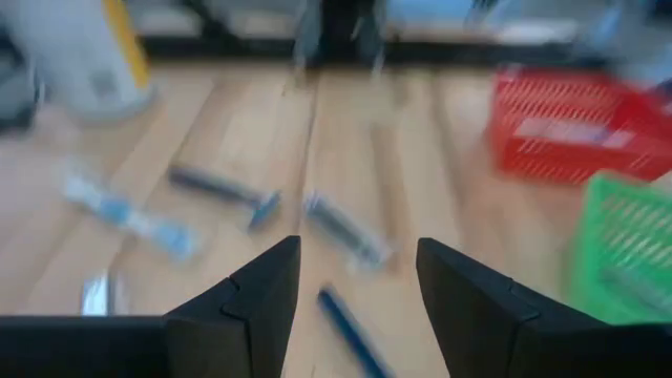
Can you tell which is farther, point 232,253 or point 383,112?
point 383,112

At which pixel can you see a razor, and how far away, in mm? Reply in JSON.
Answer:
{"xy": [226, 191], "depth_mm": 302}

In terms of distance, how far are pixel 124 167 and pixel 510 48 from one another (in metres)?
0.54

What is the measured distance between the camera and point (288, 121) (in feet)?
1.29

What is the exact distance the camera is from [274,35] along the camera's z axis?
0.52 m

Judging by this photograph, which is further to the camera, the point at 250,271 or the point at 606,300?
the point at 606,300

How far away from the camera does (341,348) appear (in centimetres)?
21.6

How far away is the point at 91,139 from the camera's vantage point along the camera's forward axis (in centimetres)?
36.3

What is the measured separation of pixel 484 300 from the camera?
68mm

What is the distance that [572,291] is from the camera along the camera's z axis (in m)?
0.23

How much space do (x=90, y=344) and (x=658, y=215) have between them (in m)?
0.33

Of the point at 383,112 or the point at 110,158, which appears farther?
the point at 383,112

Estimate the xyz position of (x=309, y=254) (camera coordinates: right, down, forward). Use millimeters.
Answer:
(-19, 49, 265)

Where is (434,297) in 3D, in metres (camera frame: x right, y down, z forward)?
(0.027, 0.029, 0.091)

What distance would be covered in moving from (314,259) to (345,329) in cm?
6.1

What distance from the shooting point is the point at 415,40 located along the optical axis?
20.58 inches

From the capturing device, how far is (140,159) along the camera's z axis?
13.45 inches

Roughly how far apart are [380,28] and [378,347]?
0.43 m
